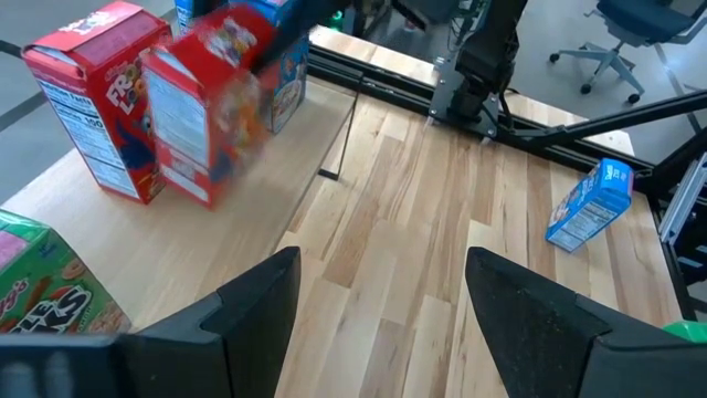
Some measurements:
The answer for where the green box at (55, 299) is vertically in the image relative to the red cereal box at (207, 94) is down.
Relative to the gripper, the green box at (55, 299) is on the left.
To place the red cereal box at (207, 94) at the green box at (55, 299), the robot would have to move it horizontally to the left in the image.
